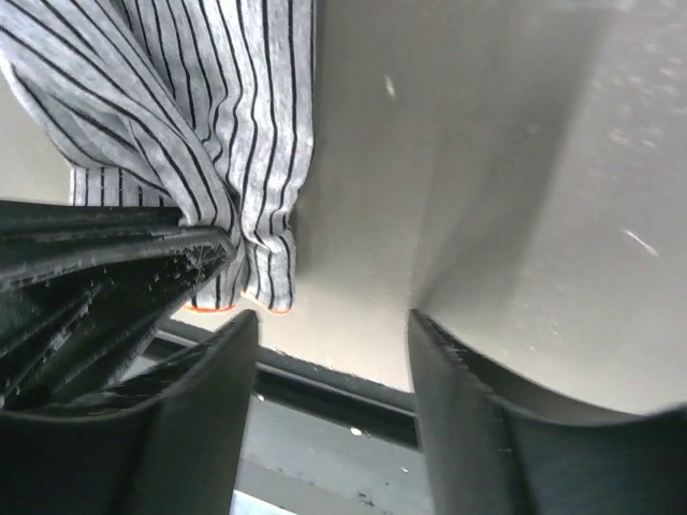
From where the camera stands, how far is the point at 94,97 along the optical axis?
11.0 cm

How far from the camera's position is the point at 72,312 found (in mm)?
102

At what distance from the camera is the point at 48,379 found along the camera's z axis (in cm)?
10.4

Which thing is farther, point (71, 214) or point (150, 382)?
point (71, 214)

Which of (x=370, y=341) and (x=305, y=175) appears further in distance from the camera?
(x=370, y=341)

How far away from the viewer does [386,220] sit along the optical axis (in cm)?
13.4

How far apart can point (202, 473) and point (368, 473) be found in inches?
6.35

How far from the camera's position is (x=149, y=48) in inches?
4.85

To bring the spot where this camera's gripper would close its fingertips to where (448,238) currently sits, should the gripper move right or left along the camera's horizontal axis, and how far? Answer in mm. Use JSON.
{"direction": "right", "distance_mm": 36}

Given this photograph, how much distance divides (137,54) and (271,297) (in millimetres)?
84

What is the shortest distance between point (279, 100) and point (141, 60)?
0.04m

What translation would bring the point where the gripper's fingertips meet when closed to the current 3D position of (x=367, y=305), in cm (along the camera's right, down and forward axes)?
(1.3, -0.4, 0.9)

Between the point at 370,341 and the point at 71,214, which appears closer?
the point at 71,214

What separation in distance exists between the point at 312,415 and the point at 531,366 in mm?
113

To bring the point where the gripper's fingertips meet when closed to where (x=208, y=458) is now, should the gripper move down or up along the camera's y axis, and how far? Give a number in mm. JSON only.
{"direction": "down", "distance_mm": 22}

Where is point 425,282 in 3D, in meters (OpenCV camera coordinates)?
(0.028, 0.007, 0.142)

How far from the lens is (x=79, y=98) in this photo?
4.38 inches

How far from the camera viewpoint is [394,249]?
0.456 ft

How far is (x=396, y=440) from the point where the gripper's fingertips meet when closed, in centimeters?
9.0

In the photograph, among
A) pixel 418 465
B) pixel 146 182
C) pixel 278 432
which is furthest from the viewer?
pixel 278 432

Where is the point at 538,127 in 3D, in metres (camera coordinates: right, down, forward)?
(0.048, -0.033, 0.103)

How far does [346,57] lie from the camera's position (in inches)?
4.30

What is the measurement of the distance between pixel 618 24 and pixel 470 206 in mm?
52

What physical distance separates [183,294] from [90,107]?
57mm

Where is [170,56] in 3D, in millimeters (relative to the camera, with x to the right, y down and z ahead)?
(-51, -60, 123)

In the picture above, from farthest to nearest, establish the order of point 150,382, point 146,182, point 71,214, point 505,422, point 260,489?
point 260,489, point 146,182, point 71,214, point 150,382, point 505,422

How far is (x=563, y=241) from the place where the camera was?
118 millimetres
